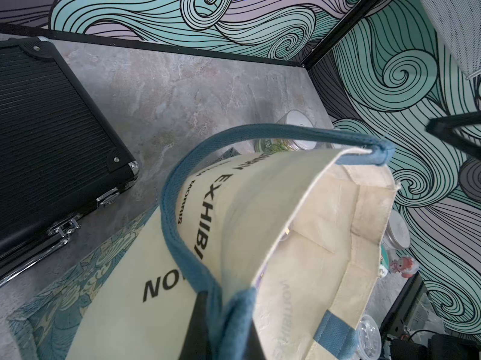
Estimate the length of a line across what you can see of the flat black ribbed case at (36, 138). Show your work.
Real size ≈ 25.5 cm
Endpoints: (36, 37), (36, 263)
Apparent size = 263 - 37 = 226 px
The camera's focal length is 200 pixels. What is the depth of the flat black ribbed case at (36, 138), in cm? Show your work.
Depth = focal length * real size / apparent size = 200 * 25.5 / 226 = 22.6 cm
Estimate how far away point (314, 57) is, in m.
0.72
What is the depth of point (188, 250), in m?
0.12
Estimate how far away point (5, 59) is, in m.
0.23
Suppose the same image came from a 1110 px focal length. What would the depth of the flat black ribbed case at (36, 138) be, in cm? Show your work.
Depth = focal length * real size / apparent size = 1110 * 25.5 / 226 = 125.2 cm
